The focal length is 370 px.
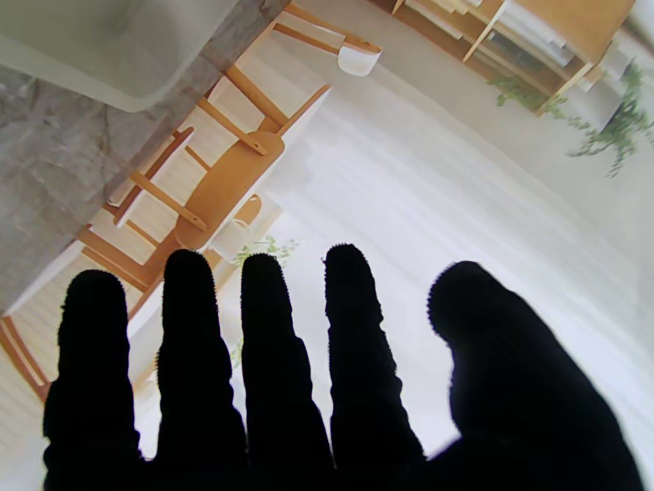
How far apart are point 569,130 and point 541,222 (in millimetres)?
123

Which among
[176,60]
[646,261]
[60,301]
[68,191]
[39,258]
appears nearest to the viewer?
[176,60]

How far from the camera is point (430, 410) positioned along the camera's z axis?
0.42m

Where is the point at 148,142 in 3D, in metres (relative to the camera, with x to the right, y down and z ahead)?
(-0.203, -0.116, 0.409)

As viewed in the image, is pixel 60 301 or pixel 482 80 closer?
pixel 60 301

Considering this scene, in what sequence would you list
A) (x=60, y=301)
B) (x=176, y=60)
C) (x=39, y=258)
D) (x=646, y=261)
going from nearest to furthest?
1. (x=176, y=60)
2. (x=39, y=258)
3. (x=60, y=301)
4. (x=646, y=261)

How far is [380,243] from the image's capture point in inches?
17.52

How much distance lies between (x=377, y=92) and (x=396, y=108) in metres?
0.03

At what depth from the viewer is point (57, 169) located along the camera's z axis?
0.955 feet

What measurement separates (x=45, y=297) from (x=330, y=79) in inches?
17.11

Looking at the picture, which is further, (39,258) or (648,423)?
(648,423)

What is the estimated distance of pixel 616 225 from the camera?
473mm

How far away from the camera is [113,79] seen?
0.21 metres

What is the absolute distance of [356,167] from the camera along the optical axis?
45.7cm

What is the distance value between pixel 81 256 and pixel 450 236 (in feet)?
1.46

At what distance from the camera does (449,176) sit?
1.505ft

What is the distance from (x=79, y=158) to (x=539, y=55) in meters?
0.54

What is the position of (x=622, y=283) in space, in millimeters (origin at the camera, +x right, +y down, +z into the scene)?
(351, 45, 464)

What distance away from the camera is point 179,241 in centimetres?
44.1

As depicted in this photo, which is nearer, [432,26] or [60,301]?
[60,301]

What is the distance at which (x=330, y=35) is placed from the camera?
1.587ft

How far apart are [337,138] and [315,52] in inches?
4.82

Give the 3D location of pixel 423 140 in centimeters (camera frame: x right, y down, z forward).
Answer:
(11.7, -12.8, 46.4)
